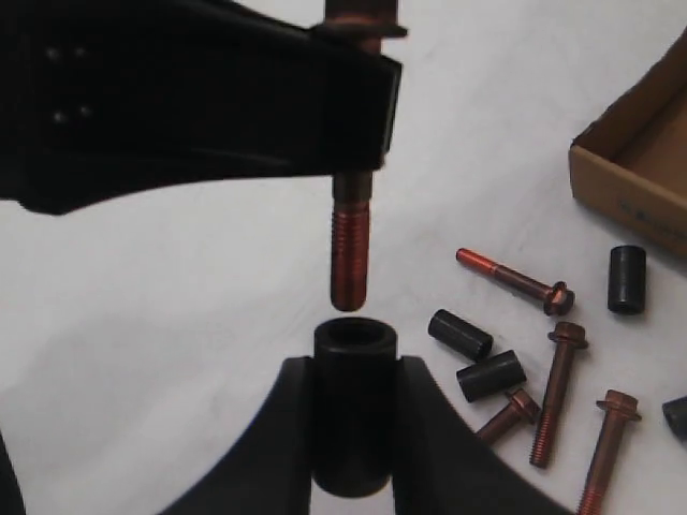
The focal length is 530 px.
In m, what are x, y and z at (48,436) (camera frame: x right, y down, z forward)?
(-0.223, 0.150, 0.393)

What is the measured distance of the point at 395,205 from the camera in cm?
37.4

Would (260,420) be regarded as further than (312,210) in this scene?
No

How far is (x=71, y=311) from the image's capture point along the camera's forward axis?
0.449 metres

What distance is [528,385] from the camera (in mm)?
284

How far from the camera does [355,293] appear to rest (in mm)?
111

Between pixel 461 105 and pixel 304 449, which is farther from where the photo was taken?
pixel 461 105

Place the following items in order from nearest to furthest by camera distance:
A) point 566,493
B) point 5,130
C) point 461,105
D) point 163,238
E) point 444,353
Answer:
point 5,130 < point 566,493 < point 444,353 < point 461,105 < point 163,238

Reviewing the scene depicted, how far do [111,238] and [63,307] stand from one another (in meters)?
0.070

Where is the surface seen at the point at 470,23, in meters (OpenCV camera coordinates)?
(0.099, -0.174, 0.434)

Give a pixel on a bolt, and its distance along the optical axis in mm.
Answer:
(351, 252), 106 mm

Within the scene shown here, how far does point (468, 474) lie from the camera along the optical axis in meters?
0.072

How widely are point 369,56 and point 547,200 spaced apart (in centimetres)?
27.7

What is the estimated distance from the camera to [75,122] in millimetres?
74

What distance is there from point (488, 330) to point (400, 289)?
62mm

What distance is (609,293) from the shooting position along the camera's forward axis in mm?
279

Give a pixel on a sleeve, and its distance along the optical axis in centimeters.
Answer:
(354, 420), 10.4 centimeters

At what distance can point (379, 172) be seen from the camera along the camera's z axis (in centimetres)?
39.5

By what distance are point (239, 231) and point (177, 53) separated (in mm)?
351
